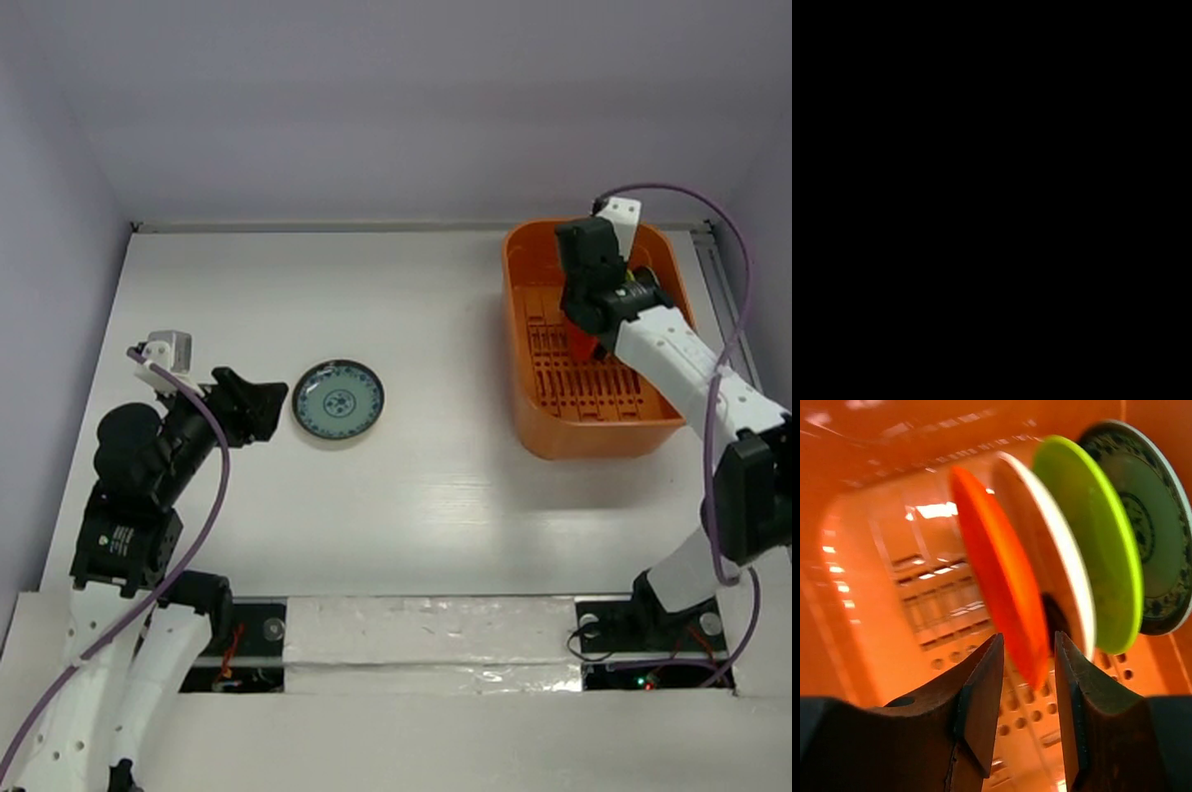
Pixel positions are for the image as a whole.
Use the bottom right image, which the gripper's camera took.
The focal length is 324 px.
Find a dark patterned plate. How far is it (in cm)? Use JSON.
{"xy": [1165, 539], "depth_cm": 19.5}
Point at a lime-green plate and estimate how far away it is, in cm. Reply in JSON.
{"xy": [1100, 539], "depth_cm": 17.3}
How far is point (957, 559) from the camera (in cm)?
27.8
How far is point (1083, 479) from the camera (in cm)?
16.8
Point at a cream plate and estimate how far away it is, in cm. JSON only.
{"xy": [1063, 571], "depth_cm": 15.5}
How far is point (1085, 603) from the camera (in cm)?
15.6
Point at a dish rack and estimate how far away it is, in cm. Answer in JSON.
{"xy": [860, 580], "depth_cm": 26.1}
